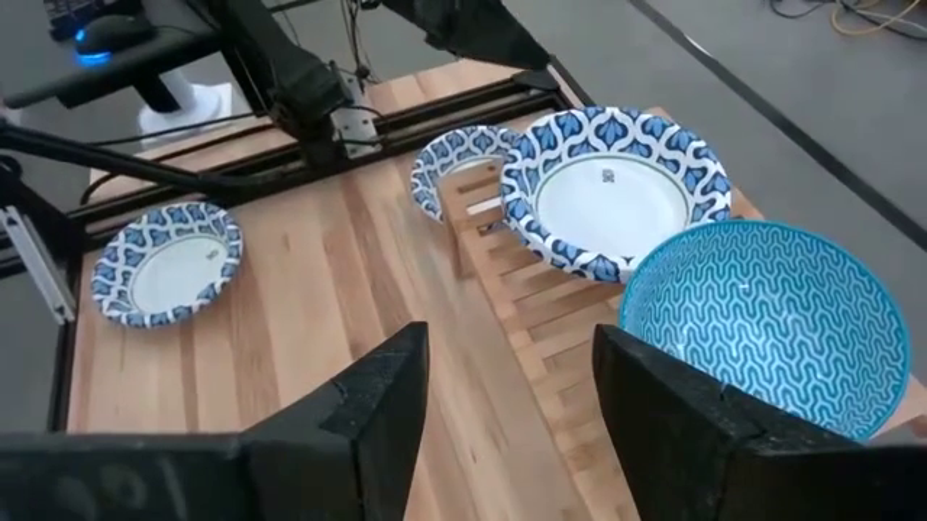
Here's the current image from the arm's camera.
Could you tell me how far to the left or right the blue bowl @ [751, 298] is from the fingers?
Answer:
Right by 13.8 cm.
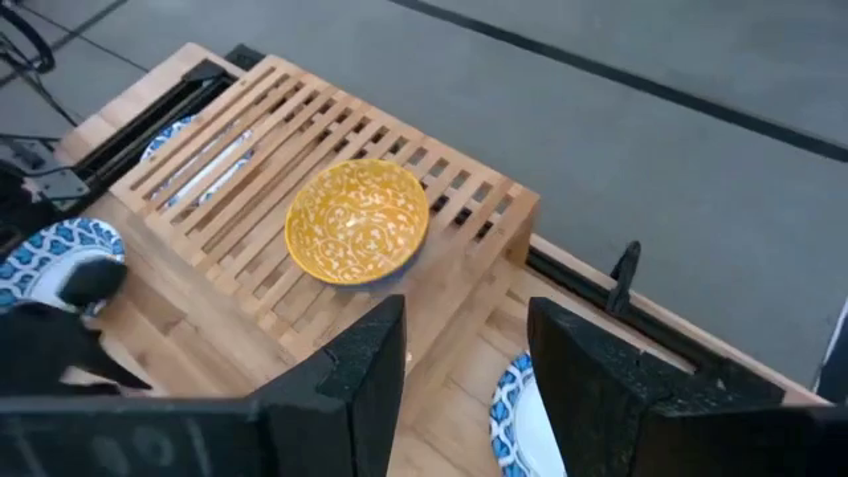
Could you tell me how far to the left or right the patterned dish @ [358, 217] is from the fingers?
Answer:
Left by 7.5 cm.
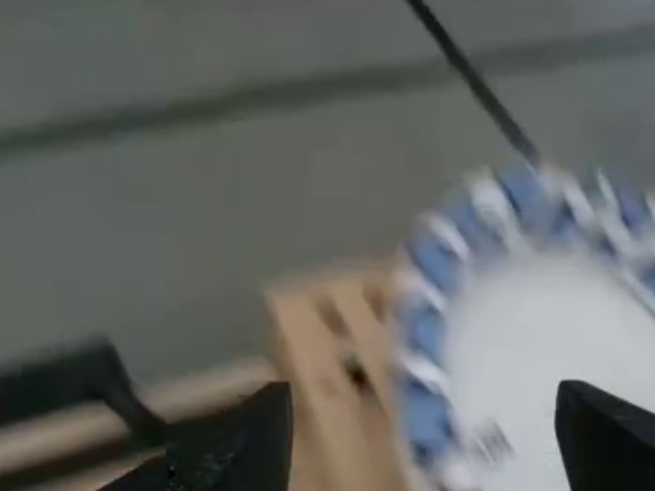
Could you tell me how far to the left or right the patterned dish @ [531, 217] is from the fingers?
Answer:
Right by 5.8 cm.
